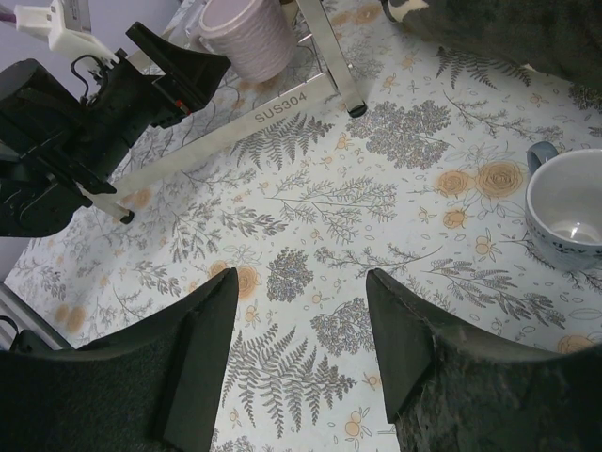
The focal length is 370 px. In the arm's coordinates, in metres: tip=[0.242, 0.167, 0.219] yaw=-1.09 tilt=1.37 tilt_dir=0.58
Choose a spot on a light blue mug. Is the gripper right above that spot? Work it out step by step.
Light blue mug: at (569, 202)
Where the gripper would land: (413, 352)
Gap right in the image ≈ 0.137 m
Gap up in the image ≈ 0.094 m
Image right, in the arm's axes = (cos(yaw), sin(yaw)) = (cos(-1.09), sin(-1.09)) = (0.462, -0.887)
Image up, in the arm's axes = (-sin(yaw), cos(yaw)) = (0.887, 0.462)
Move = gap right × image right + gap up × image up = 0.137 × (0.462, -0.887) + 0.094 × (0.887, 0.462) = (0.147, -0.078) m
New position = tip + move = (0.242, 0.167) + (0.147, -0.078) = (0.389, 0.089) m
Distance to move = √(0.147² + (-0.078)²) = 0.166 m
Lined up (within 0.02 m)? 0.166 ≥ 0.02, so no
